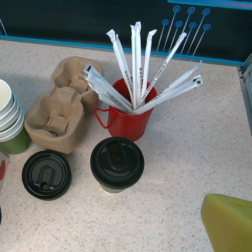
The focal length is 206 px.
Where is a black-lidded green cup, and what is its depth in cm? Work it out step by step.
Pixel: (116, 164)
Endpoints: (102, 141), (132, 185)
Size in pixels = sqrt((132 - 102)**2 + (185 - 141)**2) = 53 px
Physical size ~ 8.6 cm
Distance from the camera = focal length * physical size / size in pixels = 206 * 8.6 / 53 = 33.4 cm
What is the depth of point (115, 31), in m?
0.611
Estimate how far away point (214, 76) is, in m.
0.575
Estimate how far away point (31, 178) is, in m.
0.390
